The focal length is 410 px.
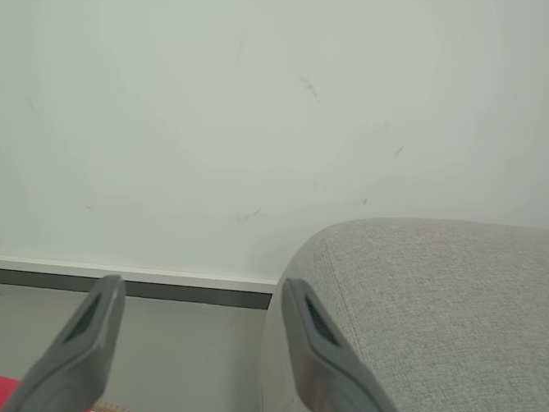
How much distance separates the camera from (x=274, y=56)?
611 mm

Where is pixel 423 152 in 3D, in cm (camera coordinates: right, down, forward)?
(22.8, -8.1, 68.7)

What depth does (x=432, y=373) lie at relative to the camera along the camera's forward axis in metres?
0.266

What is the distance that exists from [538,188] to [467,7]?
318mm

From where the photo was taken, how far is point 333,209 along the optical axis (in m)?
0.722

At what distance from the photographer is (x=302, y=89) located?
0.632 metres

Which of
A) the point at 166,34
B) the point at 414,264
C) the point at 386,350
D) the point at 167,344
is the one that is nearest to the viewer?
the point at 386,350

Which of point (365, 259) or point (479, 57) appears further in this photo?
point (479, 57)

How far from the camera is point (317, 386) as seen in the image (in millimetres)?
82

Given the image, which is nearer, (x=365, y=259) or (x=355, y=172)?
(x=365, y=259)

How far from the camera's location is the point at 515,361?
0.268m

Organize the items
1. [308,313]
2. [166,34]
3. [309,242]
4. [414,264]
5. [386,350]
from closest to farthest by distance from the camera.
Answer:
[308,313] → [386,350] → [414,264] → [309,242] → [166,34]

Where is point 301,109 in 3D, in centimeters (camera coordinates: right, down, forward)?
(3.8, -14.3, 64.5)

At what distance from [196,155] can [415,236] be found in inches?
14.89

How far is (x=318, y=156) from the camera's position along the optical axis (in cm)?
67.9

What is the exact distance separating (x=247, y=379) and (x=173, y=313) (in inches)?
8.15

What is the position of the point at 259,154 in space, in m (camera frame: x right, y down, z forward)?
(-0.026, -0.082, 0.670)

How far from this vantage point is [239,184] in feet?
2.261

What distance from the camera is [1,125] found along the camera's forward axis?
615 mm

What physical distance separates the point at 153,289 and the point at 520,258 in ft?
1.990

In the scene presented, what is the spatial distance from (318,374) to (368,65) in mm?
604

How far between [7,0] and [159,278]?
1.645 feet

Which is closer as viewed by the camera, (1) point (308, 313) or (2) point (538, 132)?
(1) point (308, 313)
